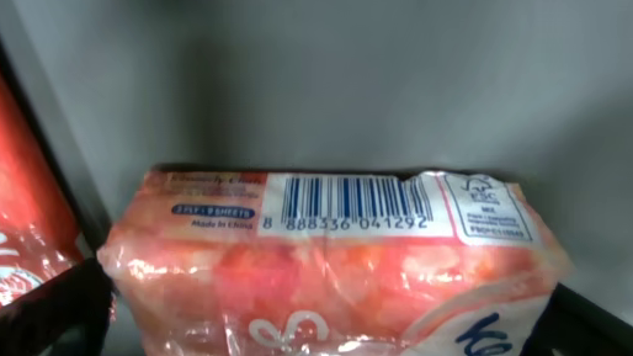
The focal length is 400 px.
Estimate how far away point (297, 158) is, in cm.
7.6
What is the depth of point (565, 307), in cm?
6.2
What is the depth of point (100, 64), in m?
0.068
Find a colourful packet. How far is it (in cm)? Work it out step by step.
Position in the image: (267, 265)
Opposite edges: (104, 264), (568, 264)
Size in the image = 568 - 104 = 464 px
Physical size ~ 7.3 cm
Depth = focal length * physical size / size in the image = 400 * 7.3 / 464 = 6.3 cm
